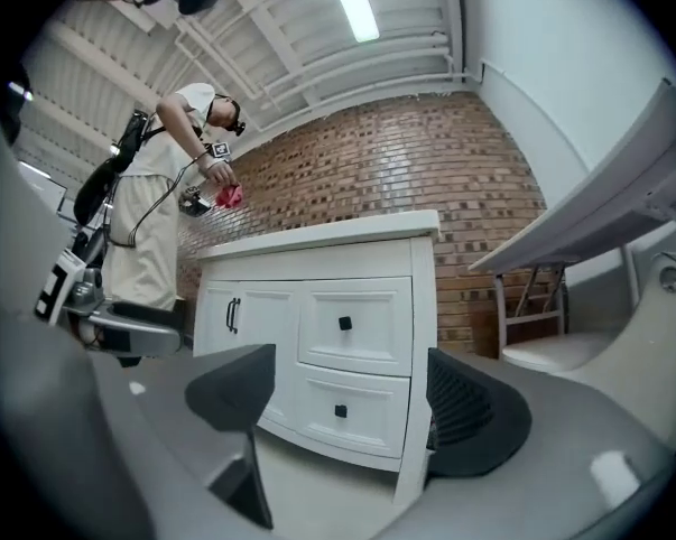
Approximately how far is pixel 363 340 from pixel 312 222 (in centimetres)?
90.7

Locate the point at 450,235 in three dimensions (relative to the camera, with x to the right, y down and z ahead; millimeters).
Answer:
(542, -165, 715)

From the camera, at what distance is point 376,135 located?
1.041 m

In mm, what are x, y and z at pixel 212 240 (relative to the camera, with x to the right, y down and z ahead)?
(-1490, -343, 1745)

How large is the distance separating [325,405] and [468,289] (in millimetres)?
716

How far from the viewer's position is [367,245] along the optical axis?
0.407m

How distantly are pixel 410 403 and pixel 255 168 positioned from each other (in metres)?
2.301

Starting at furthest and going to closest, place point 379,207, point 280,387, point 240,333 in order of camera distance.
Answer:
point 379,207, point 240,333, point 280,387

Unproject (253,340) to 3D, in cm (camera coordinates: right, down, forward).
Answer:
(-27.7, 23.0, 50.6)

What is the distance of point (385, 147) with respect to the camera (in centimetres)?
98.3

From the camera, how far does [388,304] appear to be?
357mm

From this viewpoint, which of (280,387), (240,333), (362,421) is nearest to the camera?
(362,421)

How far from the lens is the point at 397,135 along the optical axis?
96.3 cm

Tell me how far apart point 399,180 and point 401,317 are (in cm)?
86.3

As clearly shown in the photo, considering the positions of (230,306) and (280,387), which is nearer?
(280,387)

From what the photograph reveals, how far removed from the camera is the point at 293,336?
0.443 m

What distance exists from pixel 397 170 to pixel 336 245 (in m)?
0.803

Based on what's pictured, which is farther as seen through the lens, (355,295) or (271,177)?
(271,177)

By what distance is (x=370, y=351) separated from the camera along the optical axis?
1.151 ft

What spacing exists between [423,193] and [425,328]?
2.594 ft

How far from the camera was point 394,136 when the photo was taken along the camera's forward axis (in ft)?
3.192

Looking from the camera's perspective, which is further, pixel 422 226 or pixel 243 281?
pixel 243 281

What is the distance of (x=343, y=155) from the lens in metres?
1.128
